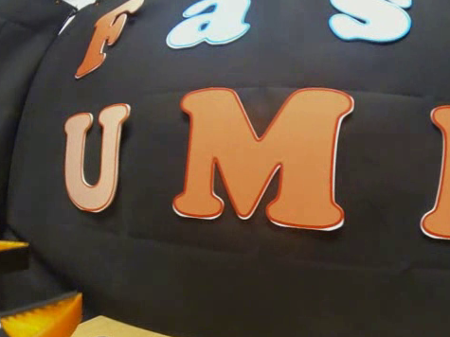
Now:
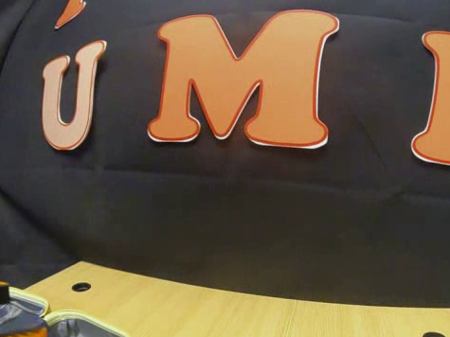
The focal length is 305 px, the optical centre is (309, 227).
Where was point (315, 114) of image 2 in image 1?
[331, 197]
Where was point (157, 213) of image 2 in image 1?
[182, 280]
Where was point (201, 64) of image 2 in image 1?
[224, 142]
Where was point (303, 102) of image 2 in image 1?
[321, 186]
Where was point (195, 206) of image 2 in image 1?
[219, 277]
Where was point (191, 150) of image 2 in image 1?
[215, 226]
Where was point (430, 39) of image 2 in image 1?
[438, 115]
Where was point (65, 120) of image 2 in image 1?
[90, 182]
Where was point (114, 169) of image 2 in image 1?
[138, 237]
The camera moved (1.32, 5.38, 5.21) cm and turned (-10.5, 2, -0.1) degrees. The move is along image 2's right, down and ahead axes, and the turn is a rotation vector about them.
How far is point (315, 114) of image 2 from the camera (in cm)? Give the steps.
Match in image 1: (331, 197)
Lens distortion: too large to triangulate
Depth ≈ 51.0 cm
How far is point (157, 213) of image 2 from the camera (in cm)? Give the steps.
Match in image 1: (182, 280)
Lens distortion: too large to triangulate
Depth ≈ 61.7 cm
